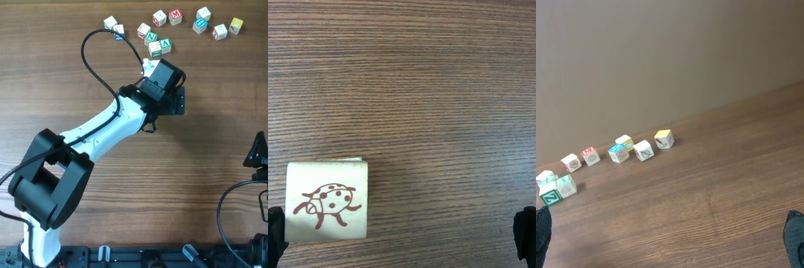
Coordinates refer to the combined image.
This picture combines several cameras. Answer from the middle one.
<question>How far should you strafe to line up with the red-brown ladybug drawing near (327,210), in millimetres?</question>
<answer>Looks like 29 mm to the left.</answer>
